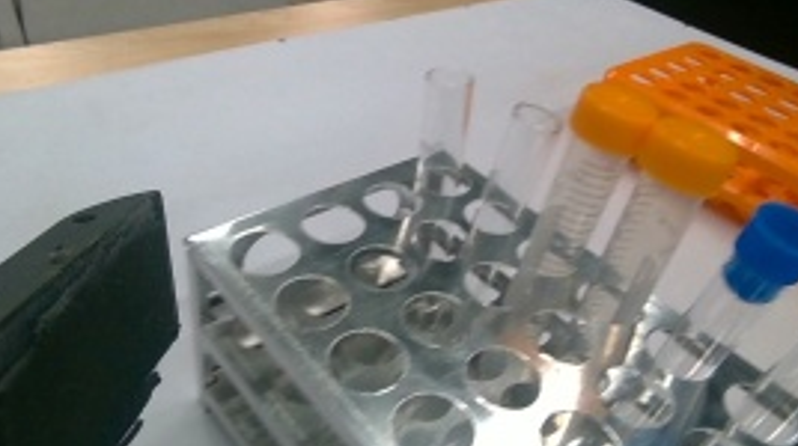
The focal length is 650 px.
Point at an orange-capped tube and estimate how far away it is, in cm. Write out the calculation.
Location: (614, 120)
Endpoints: (528, 305), (626, 88)
Apparent span = √((626 - 528)² + (305 - 88)²) = 238 px
True span ≈ 6.4 cm
Depth = focal length · true span / apparent span = 650 · 6.4 / 238 = 17.5 cm
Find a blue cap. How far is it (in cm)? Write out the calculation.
Location: (778, 245)
Endpoints: (745, 226), (797, 279)
Apparent span = √((797 - 745)² + (279 - 226)²) = 74 px
True span ≈ 1.5 cm
Depth = focal length · true span / apparent span = 650 · 1.5 / 74 = 13.2 cm
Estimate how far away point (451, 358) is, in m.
0.16
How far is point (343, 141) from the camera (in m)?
0.37
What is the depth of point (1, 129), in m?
0.34
